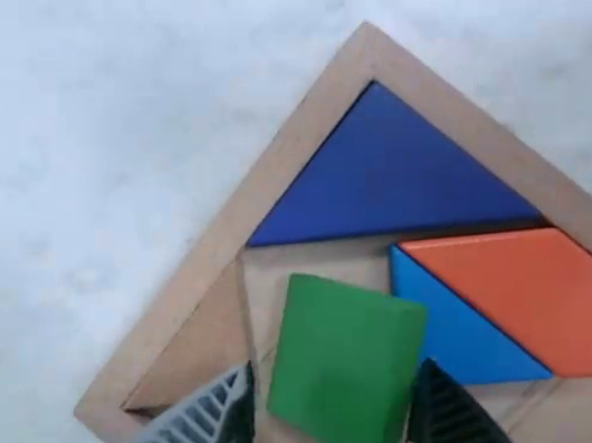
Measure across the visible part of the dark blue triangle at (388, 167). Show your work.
Actual span ~ 3.2 cm
Endpoints: (381, 86), (395, 230)
Apparent span = sqrt((395 - 381)**2 + (230 - 86)**2) = 145 px
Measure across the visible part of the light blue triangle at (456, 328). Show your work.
Actual span ~ 1.4 cm
Endpoints: (433, 358), (474, 308)
Apparent span = sqrt((474 - 433)**2 + (358 - 308)**2) = 65 px
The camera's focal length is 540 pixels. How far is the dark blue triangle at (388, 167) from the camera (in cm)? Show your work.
Distance from the camera = focal length * actual span / apparent span = 540 * 3.2 / 145 = 11.9 cm
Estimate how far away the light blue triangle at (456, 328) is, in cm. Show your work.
Distance from the camera = focal length * actual span / apparent span = 540 * 1.4 / 65 = 11.6 cm
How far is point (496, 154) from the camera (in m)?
0.119
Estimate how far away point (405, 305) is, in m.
0.111
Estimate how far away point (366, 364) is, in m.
0.115
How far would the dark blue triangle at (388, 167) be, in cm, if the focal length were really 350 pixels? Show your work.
Distance from the camera = focal length * actual span / apparent span = 350 * 3.2 / 145 = 7.7 cm
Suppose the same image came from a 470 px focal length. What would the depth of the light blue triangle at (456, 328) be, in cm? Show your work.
Distance from the camera = focal length * actual span / apparent span = 470 * 1.4 / 65 = 10.1 cm
